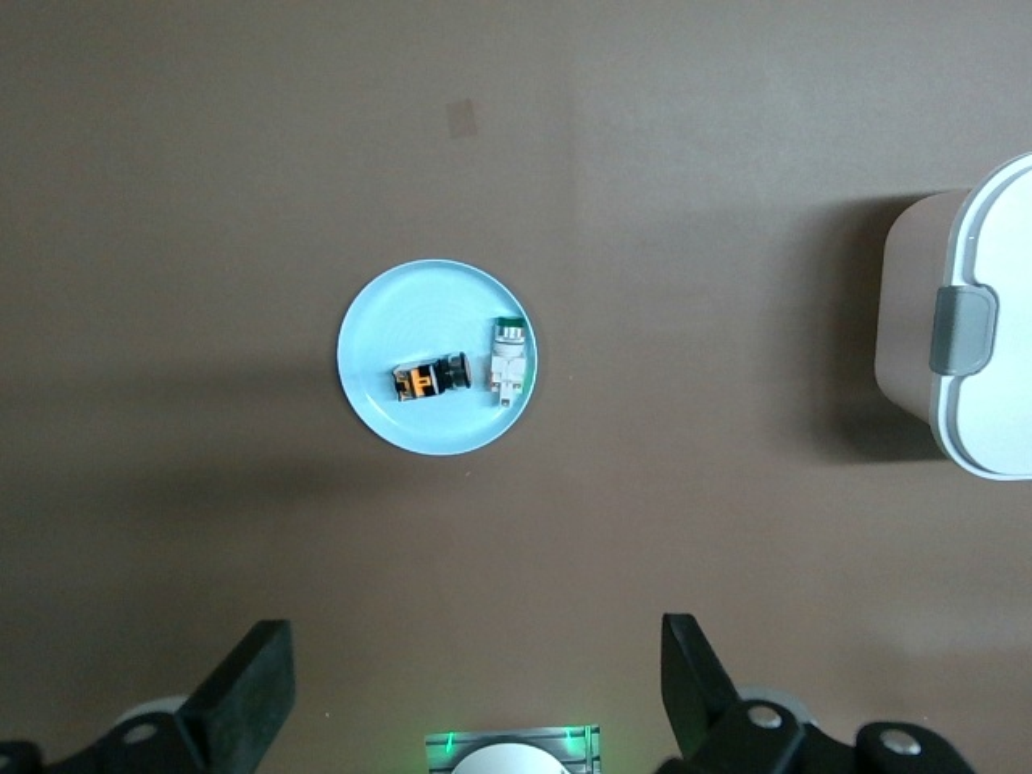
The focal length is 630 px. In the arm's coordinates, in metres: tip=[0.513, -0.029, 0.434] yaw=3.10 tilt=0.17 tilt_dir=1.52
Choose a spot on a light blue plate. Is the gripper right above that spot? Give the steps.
Light blue plate: pixel (436, 307)
Where the gripper would land: (510, 347)
Offset right in the image ~ -0.069 m
Offset up in the image ~ 0.034 m
Image right, in the arm's axes = (cos(yaw), sin(yaw)) = (cos(3.10), sin(3.10)) = (-0.999, 0.042)
Image up, in the arm's axes = (-sin(yaw), cos(yaw)) = (-0.042, -0.999)
Move = offset right * image right + offset up * image up = -0.069 * (-0.999, 0.042) + 0.034 * (-0.042, -0.999) = (0.068, -0.037) m
Goal = tip + move = (0.513, -0.029) + (0.068, -0.037) = (0.581, -0.066) m
Length of the move = sqrt(0.068**2 + (-0.037)**2) = 0.077 m
Lined up (within 0.02 m)? 0.077 >= 0.02, so no
